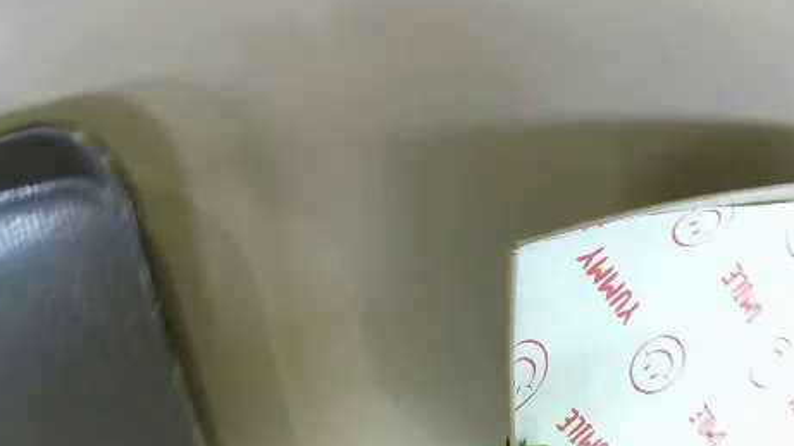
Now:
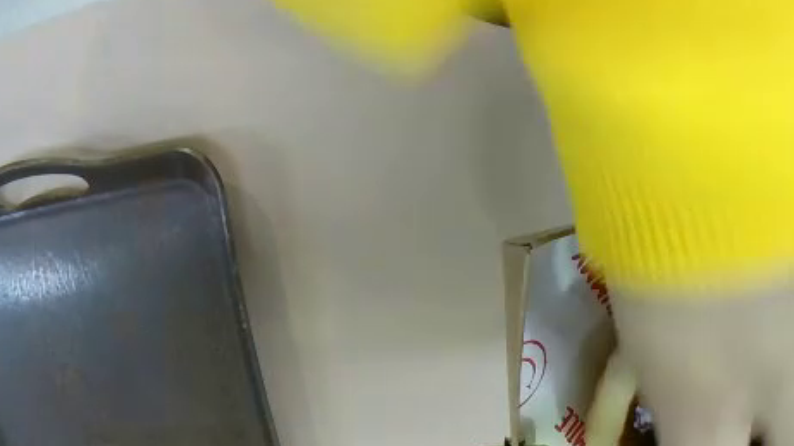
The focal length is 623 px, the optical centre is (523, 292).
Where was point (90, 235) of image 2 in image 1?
out of view
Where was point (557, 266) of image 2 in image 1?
moved
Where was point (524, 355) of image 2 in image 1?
moved
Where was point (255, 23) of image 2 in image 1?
out of view
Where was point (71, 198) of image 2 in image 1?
out of view
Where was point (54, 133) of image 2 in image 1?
out of view
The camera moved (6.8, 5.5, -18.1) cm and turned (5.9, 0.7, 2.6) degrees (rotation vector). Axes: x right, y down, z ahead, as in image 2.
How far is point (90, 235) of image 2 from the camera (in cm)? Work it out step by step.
Same point in image 1: out of view, so can't triangulate
Estimated depth: about 33.0 cm
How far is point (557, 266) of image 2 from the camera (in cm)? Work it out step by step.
Same point in image 1: it moved, so can't triangulate
Estimated depth: about 13.6 cm
